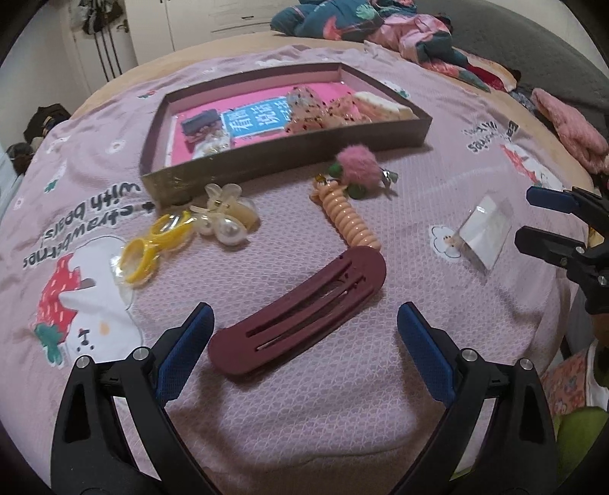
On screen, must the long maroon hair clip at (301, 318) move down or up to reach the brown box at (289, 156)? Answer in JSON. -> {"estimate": "up"}
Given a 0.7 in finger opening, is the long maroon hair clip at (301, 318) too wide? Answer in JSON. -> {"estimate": true}
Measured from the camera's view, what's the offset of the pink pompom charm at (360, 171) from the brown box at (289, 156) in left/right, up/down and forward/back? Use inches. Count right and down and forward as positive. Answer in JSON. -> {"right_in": 2.2, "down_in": 0.7, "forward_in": -0.7}
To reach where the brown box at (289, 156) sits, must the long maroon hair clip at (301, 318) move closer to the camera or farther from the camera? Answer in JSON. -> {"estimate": "farther"}
